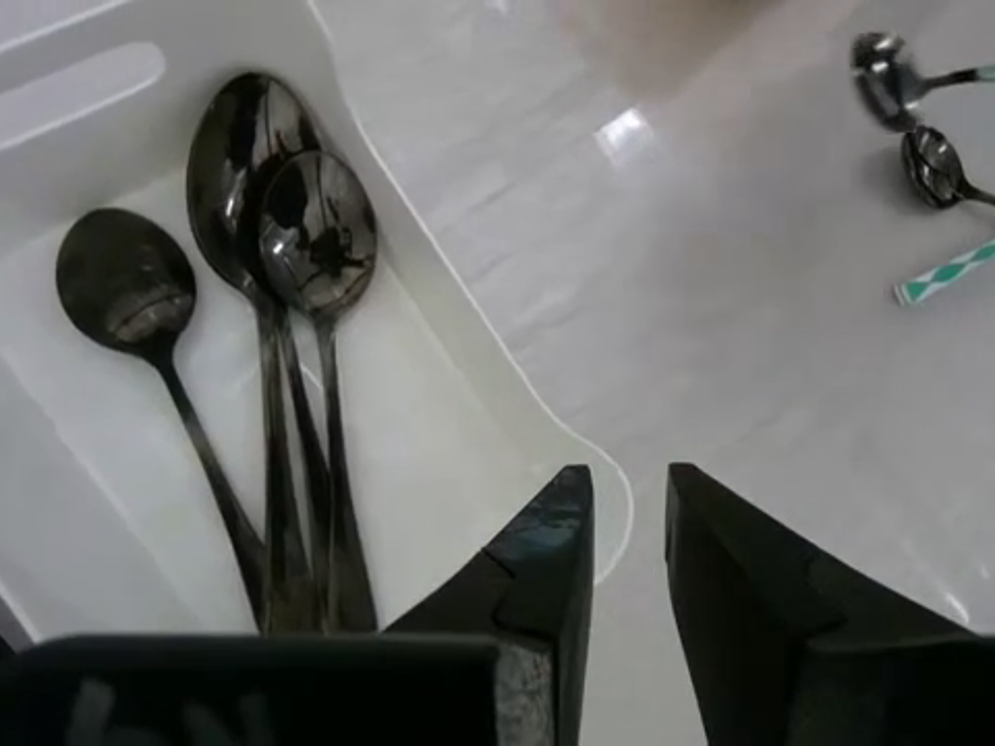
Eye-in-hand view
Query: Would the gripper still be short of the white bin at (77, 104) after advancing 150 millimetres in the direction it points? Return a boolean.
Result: False
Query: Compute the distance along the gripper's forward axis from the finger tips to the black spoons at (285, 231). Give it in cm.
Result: 12.4 centimetres.
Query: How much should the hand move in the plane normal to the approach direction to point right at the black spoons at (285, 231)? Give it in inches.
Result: Left: 3.9 inches; up: 1.0 inches.
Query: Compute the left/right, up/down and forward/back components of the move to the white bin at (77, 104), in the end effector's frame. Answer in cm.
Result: Left: 15.0 centimetres; up: 6.5 centimetres; forward: 11.2 centimetres.
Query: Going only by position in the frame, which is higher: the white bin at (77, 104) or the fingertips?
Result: The white bin at (77, 104).
